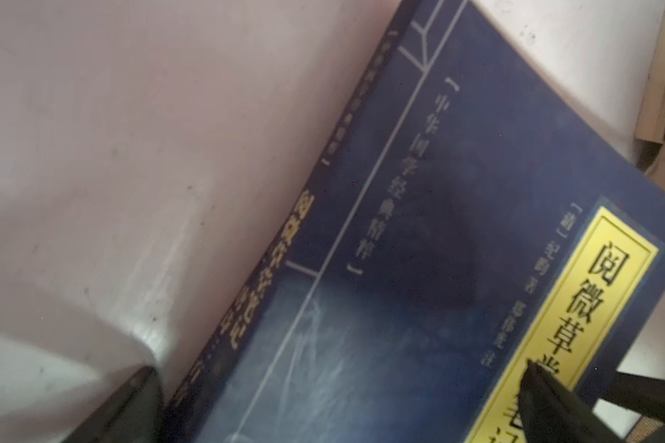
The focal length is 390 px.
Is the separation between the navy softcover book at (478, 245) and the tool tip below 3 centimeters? nope
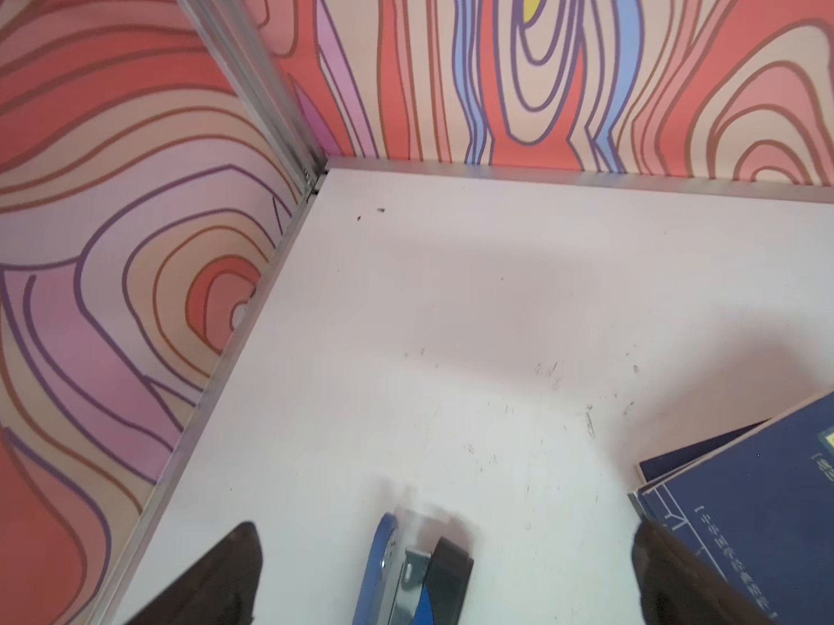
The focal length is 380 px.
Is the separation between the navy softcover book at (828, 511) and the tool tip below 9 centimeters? nope
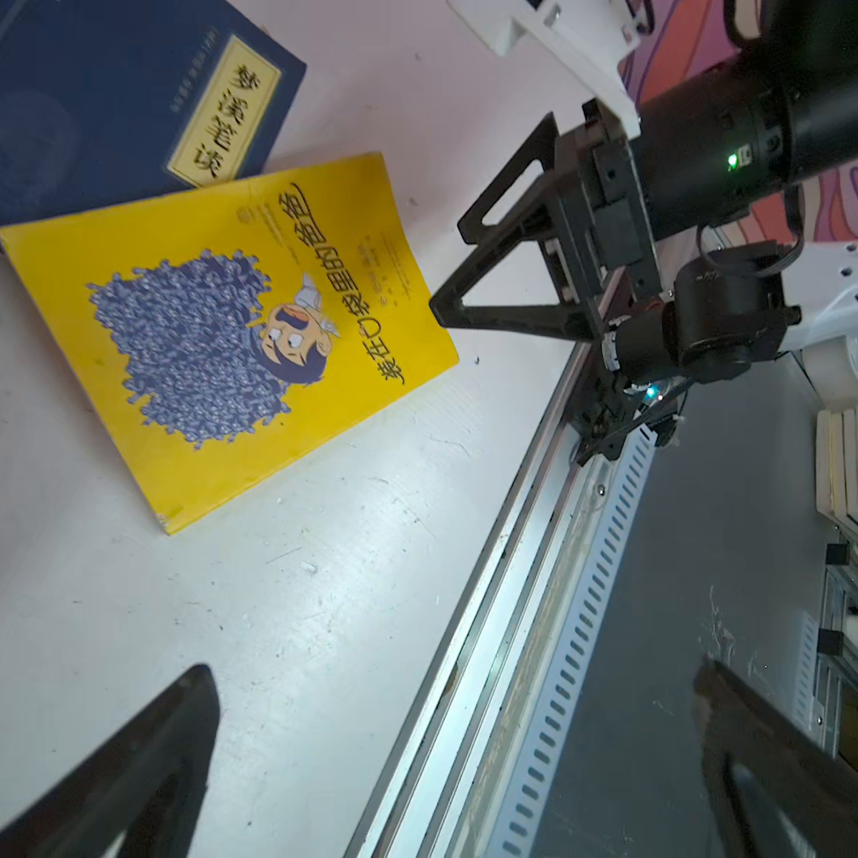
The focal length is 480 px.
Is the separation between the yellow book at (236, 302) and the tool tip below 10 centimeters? nope
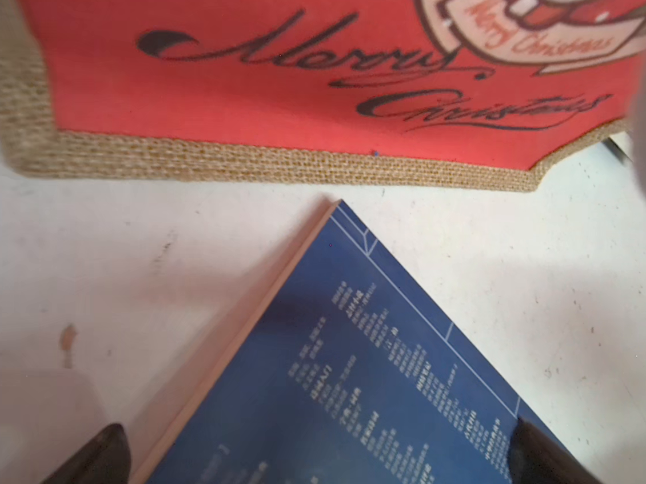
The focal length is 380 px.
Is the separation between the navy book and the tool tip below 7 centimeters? yep
